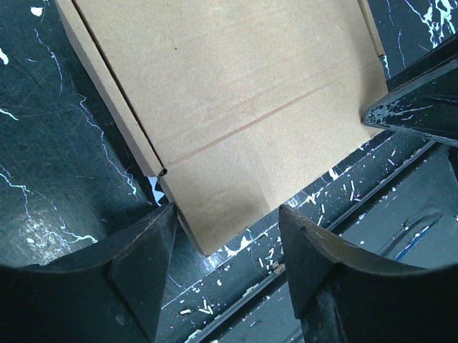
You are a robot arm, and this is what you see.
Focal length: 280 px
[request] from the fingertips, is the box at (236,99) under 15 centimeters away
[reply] yep
